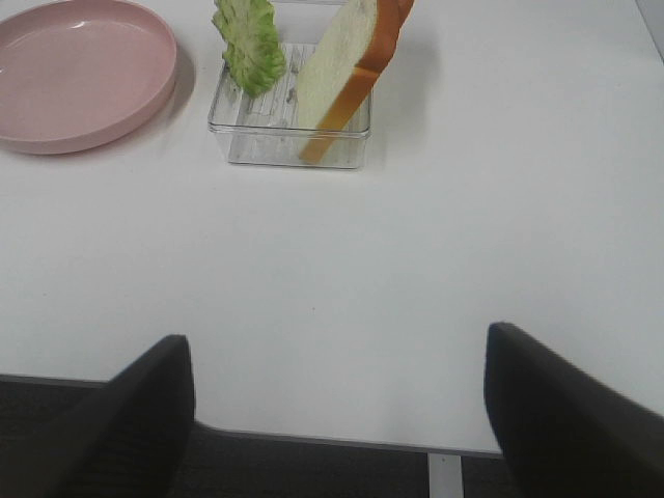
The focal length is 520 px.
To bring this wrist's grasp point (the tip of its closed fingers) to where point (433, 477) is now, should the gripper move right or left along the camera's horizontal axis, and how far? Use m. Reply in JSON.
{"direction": "right", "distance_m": 0.062}

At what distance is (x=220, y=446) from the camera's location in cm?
33.5

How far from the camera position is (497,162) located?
0.45 meters

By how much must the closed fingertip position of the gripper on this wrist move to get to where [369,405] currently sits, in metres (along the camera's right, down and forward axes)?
(0.024, 0.082, 0.216)

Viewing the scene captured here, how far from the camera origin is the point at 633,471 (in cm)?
6.6

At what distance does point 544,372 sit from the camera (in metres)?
0.09

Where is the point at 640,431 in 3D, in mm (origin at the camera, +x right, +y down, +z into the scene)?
(44, 29, 74)

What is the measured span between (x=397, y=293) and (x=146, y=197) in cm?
22.2

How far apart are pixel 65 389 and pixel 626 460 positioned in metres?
0.36

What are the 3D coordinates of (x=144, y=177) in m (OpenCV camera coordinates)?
(-0.160, -0.044, 0.446)

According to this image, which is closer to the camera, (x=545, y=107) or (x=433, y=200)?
(x=433, y=200)

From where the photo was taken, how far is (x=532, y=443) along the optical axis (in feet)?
0.32

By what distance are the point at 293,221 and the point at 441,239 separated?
0.12 metres

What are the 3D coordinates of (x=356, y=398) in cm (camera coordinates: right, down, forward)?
(1.6, 11.0, 33.8)

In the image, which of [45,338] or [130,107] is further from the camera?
[130,107]

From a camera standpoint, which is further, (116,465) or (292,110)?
(292,110)

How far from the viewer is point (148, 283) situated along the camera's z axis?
1.273 feet

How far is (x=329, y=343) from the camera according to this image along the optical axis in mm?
360

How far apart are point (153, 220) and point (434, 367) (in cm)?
24.6

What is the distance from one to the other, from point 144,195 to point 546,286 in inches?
12.83

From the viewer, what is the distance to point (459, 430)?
0.33 meters

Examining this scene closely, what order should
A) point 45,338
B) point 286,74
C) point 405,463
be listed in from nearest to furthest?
point 405,463
point 45,338
point 286,74

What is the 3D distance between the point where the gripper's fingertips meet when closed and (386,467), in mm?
250

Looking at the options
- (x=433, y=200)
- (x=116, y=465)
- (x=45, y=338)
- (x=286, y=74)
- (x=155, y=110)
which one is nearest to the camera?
(x=116, y=465)

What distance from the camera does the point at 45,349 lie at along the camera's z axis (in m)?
0.36

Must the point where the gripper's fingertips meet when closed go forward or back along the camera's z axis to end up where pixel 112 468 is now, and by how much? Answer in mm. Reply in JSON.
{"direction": "back", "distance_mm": 43}

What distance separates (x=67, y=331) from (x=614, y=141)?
1.548 ft
